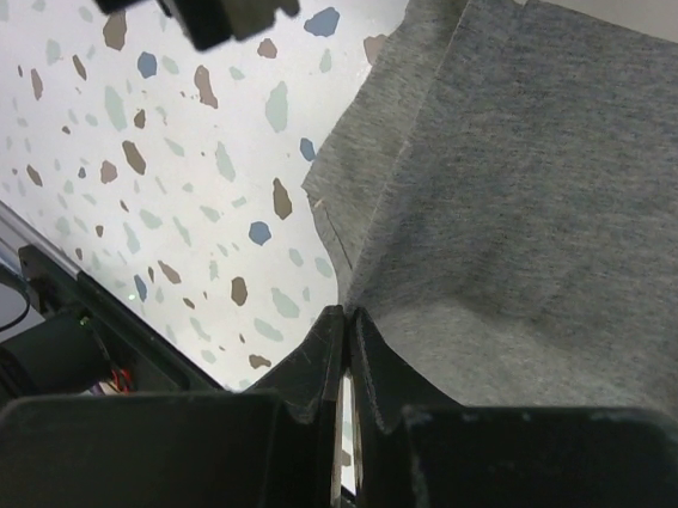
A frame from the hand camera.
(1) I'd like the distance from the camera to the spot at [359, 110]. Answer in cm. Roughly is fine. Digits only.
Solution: 17
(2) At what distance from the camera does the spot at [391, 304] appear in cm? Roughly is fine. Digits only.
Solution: 17
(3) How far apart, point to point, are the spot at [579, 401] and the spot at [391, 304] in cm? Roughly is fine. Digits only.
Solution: 7
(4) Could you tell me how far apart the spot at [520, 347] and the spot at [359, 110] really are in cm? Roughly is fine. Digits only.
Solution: 10
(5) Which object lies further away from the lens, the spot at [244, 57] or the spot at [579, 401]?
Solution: spot at [244, 57]
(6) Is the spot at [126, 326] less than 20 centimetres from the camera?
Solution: no
